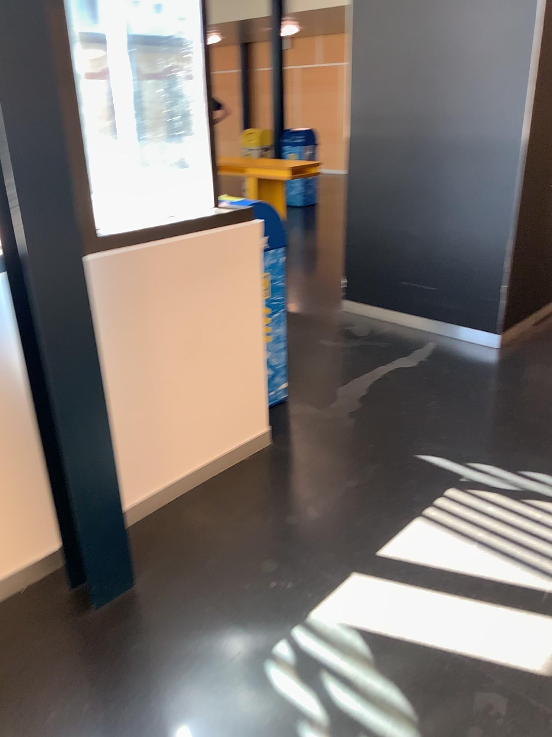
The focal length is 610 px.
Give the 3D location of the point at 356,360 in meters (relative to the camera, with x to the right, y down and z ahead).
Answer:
(0.51, 0.00, 3.78)

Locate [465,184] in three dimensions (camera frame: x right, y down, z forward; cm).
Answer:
(115, -105, 366)

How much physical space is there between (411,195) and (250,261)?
1.74 m

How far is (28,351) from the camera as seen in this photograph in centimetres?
168

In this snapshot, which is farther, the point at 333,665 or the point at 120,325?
the point at 120,325

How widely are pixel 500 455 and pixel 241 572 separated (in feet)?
4.37

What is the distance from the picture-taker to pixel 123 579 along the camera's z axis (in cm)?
206

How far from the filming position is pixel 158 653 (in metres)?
1.82

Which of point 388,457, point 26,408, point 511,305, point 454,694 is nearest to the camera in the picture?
point 454,694

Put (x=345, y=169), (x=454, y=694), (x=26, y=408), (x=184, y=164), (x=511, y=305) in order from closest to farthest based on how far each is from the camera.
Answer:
(x=454, y=694), (x=26, y=408), (x=184, y=164), (x=511, y=305), (x=345, y=169)

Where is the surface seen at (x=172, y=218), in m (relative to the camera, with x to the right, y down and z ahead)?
(-0.40, -0.55, 2.38)

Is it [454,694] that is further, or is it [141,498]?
[141,498]

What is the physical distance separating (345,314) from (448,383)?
124 centimetres

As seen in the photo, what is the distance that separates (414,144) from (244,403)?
210cm

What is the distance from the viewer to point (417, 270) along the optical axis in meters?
4.08

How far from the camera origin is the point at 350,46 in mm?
3852

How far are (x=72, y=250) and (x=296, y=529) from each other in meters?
1.32

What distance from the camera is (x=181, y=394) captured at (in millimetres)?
2463

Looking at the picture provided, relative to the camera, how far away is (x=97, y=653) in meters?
1.83

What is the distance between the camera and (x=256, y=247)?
8.90 feet

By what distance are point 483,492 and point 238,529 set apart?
39.7 inches

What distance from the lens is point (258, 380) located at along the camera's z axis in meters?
2.89

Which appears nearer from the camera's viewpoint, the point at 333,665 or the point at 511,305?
the point at 333,665
